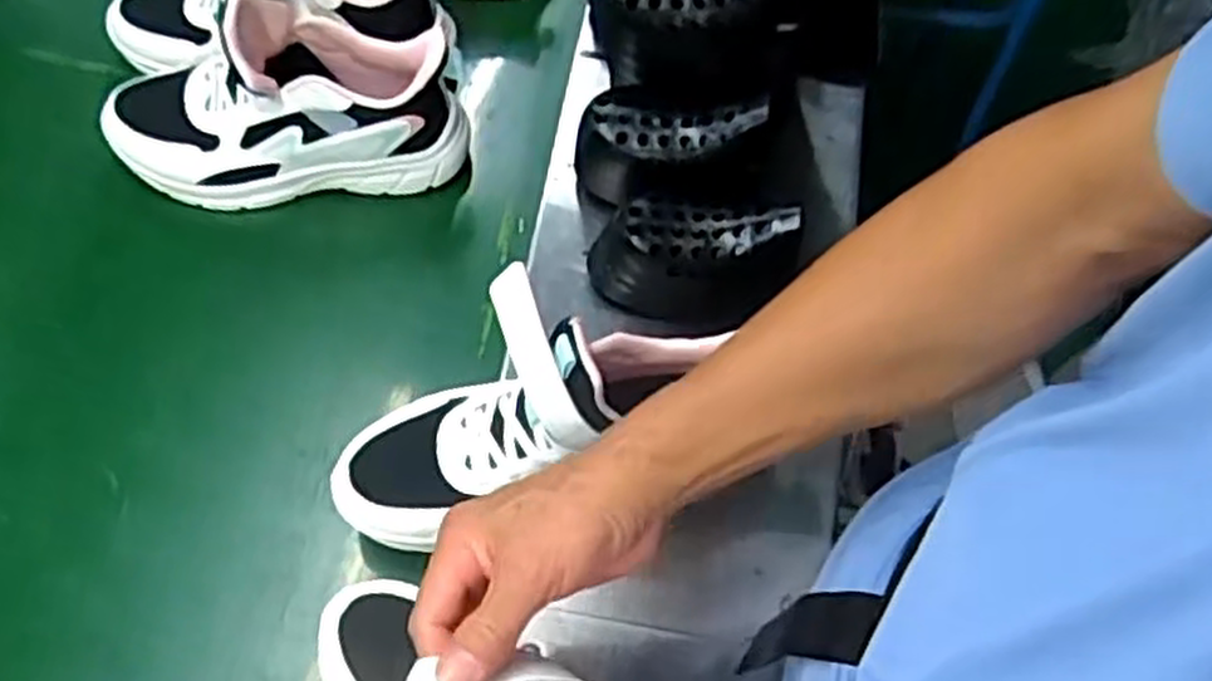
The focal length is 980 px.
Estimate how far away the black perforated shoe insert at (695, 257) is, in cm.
67.1
